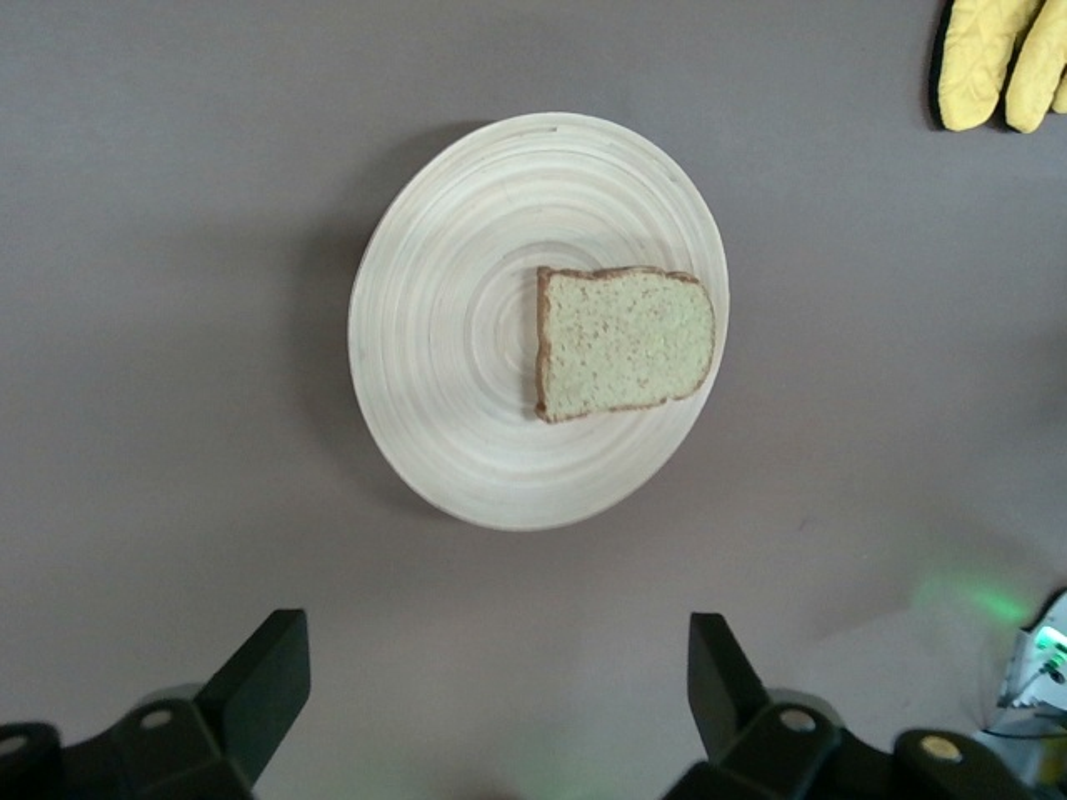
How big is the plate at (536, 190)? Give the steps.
True size ≈ 29.6 cm
Edges: (393, 466), (684, 175)
Size in the image = √((684 - 393)² + (466 - 175)²) = 412 px
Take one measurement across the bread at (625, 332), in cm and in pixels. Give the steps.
True size ≈ 10.9 cm
Edges: (625, 269), (625, 409)
Size in the image = 409 - 269 = 140 px
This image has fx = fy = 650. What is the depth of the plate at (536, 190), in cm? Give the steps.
Depth = focal length × true size / size in the image = 650 × 29.6 / 412 = 46.7 cm
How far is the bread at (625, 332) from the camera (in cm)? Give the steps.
Depth = focal length × true size / size in the image = 650 × 10.9 / 140 = 50.6 cm
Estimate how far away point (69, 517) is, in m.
0.40
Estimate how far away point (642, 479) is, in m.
0.54
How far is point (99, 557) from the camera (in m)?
0.41
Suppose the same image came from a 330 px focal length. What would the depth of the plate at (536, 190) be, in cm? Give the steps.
Depth = focal length × true size / size in the image = 330 × 29.6 / 412 = 23.7 cm
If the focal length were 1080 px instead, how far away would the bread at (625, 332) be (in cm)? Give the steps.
Depth = focal length × true size / size in the image = 1080 × 10.9 / 140 = 84.1 cm
